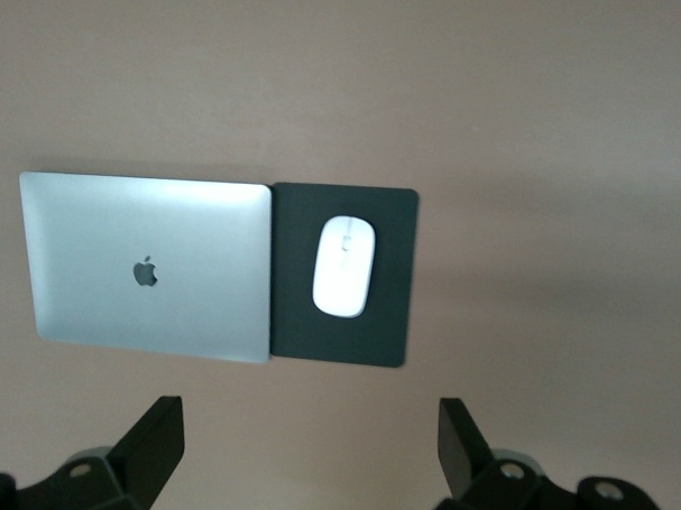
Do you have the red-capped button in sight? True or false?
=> False.
Where along the depth axis is the spot at pixel (177,212), counting from the camera?
=> Roughly 0.489 m from the viewpoint.
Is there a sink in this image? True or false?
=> False.
What's the z-distance of the spot at pixel (180,318) from the camera?
=> 0.518 m or so.
Locate the closed silver laptop and estimate the distance from the camera (m). Not visible? Then just say "None".
=> (144,268), 0.509 m
